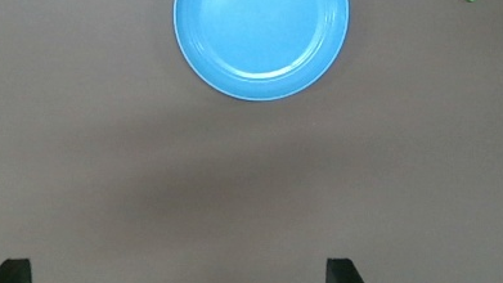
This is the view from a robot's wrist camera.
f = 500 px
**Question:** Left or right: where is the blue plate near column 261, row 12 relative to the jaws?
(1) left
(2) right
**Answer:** 2

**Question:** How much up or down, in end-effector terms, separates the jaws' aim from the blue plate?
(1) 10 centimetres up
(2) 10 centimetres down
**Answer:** 1

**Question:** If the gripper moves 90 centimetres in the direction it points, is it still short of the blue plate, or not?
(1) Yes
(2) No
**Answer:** 2

